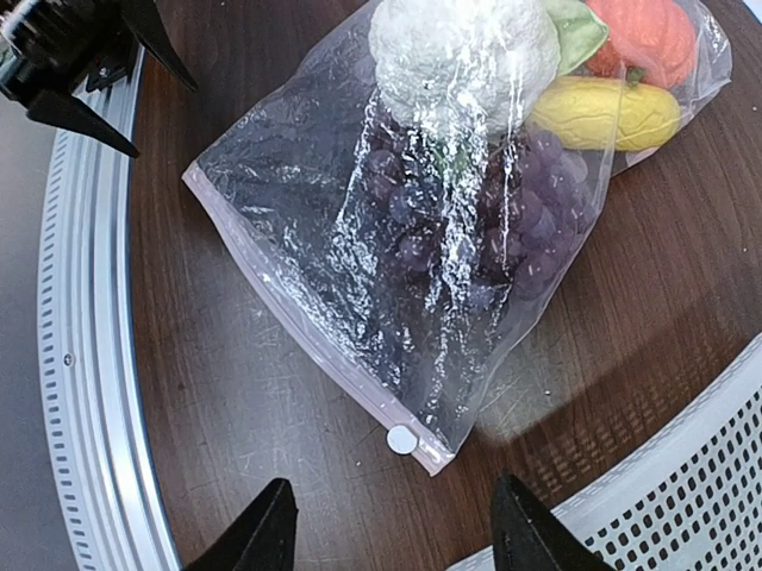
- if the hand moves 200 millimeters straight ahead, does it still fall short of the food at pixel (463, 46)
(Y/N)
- N
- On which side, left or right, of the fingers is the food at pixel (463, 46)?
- right
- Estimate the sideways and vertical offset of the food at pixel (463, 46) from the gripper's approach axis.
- right by 36 millimeters, up by 124 millimeters
